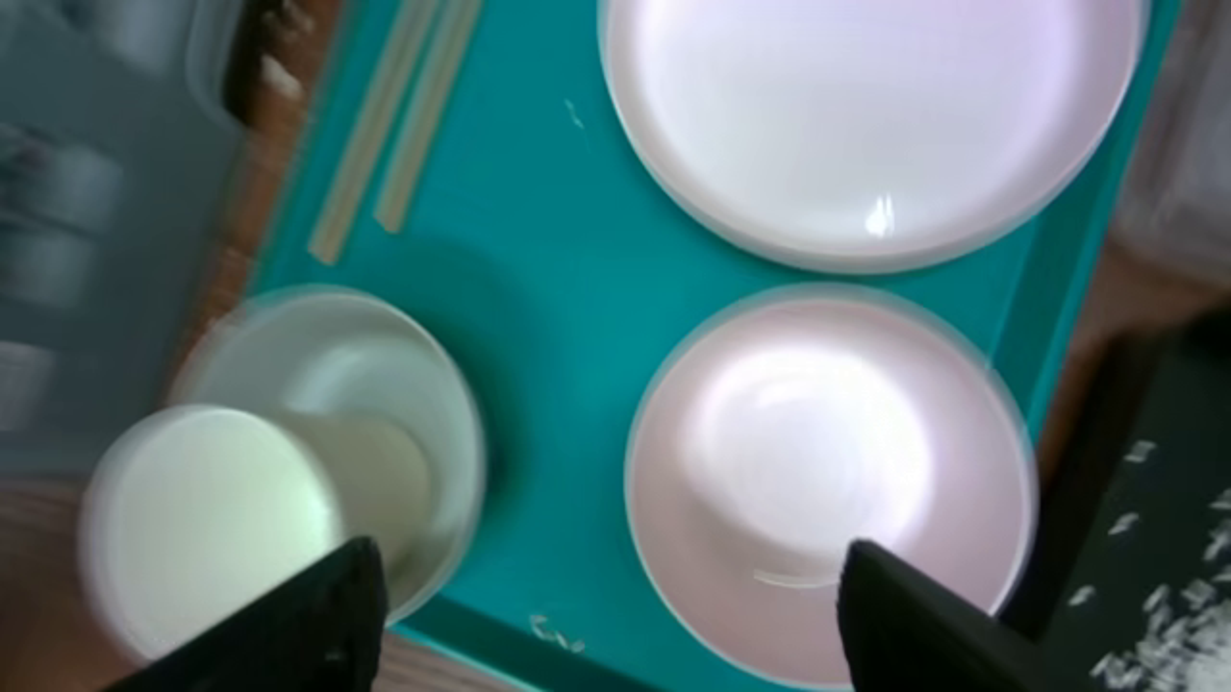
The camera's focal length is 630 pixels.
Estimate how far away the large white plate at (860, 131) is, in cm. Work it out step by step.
True size ≈ 16.3 cm
Edge pixels: (629, 136), (1101, 136)
Apparent size = 1101 − 629 = 472 px
Depth = focal length × true size / apparent size = 630 × 16.3 / 472 = 21.8 cm
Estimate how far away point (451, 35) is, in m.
0.271
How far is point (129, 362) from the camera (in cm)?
26.6
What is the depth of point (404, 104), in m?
0.272
